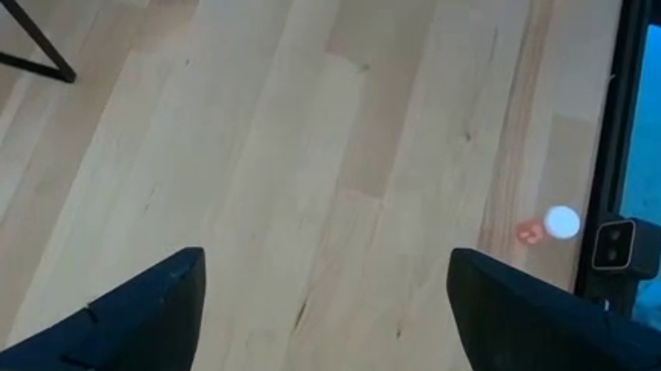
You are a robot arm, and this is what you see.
What's the depth to the spot at (x=443, y=213)? Roughly is fine. Tell me briefly. That's 19 in.
As seen in the photo, which lies farther from the camera: the spot at (x=187, y=293) or the spot at (x=91, y=357)? Tell me briefly. It's the spot at (x=187, y=293).
How much distance separates the camera from the spot at (x=629, y=334)? Roughly is fine. Tell me briefly. Around 3 in.
What's the distance from my viewpoint to the spot at (x=16, y=315)? Roughly is fine. Tell me briefly. Its depth is about 16 in.
Estimate the distance that separates the spot at (x=16, y=315) and the spot at (x=187, y=293). Roughly is fine. Tell me briefly. ~16 in
